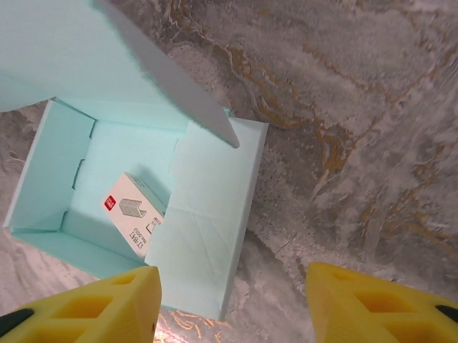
Is the small white staple box at [127, 205] neither left of the centre nor in the exact middle of the photo?
Answer:
no
Is the left half of the image free of the small white staple box at [127, 205]?
Answer:
no
